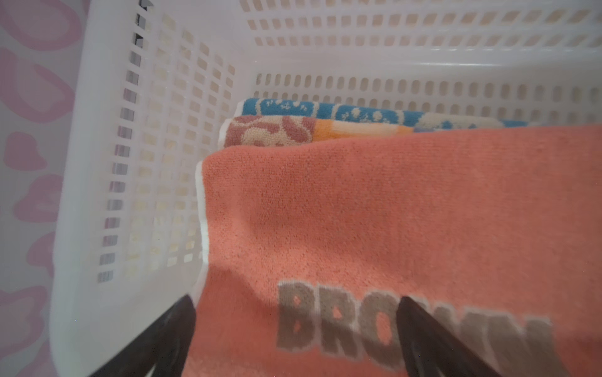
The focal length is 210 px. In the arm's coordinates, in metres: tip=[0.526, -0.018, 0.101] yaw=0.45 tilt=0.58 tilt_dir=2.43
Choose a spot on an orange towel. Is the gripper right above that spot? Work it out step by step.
Orange towel: at (461, 219)
Going straight down, the gripper lands at: (306, 280)
Gap right in the picture ≈ 0.081 m
Gap up in the picture ≈ 0.036 m
Picture right, in the arm's axes = (cos(yaw), sin(yaw)) = (cos(0.45), sin(0.45)) = (0.900, 0.435)
Picture up, in the arm's axes = (-sin(yaw), cos(yaw)) = (-0.435, 0.900)
Move = gap right × picture right + gap up × picture up = 0.081 × (0.900, 0.435) + 0.036 × (-0.435, 0.900) = (0.057, 0.068) m
Target = tip + move = (0.526, -0.018) + (0.057, 0.068) = (0.583, 0.050) m
Distance to move = √(0.057² + 0.068²) = 0.089 m
Lined up (within 0.02 m)? 0.089 ≥ 0.02, so no
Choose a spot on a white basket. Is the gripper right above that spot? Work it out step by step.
White basket: at (488, 58)
Going straight down, the gripper lands at: (306, 280)
Gap right in the picture ≈ 0.110 m
Gap up in the picture ≈ 0.127 m
Picture right, in the arm's axes = (cos(yaw), sin(yaw)) = (cos(0.45), sin(0.45)) = (0.900, 0.435)
Picture up, in the arm's axes = (-sin(yaw), cos(yaw)) = (-0.435, 0.900)
Move = gap right × picture right + gap up × picture up = 0.110 × (0.900, 0.435) + 0.127 × (-0.435, 0.900) = (0.044, 0.162) m
Target = tip + move = (0.526, -0.018) + (0.044, 0.162) = (0.570, 0.144) m
Distance to move = √(0.044² + 0.162²) = 0.168 m
Lined up (within 0.02 m)? 0.168 ≥ 0.02, so no
